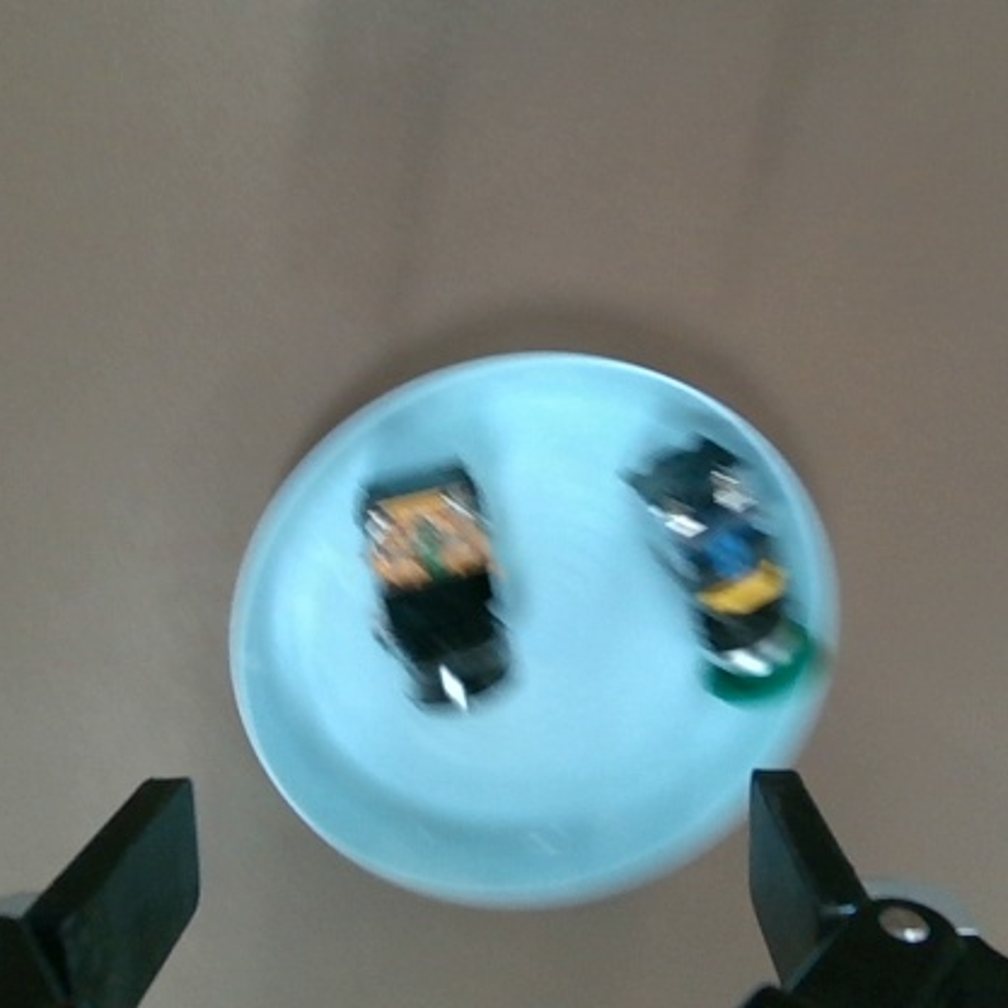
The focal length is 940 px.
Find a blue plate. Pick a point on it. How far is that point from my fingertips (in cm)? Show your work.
Where the fingertips would meet: at (478, 792), depth ≈ 16.4 cm
Blue plate: at (595, 772), depth ≈ 32.7 cm
Ahead = object depth - fingertip depth = 32.7 - 16.4 = 16.3 cm
Right of the fingertips ≈ 3.1 cm
Down from the fingertips ≈ 5.5 cm
Total distance = √(ahead² + right² + down²) = √(16.3² + 3.1² + 5.5²) = 17.5 cm
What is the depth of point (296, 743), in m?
0.301
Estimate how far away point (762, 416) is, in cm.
30.2
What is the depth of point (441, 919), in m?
0.336
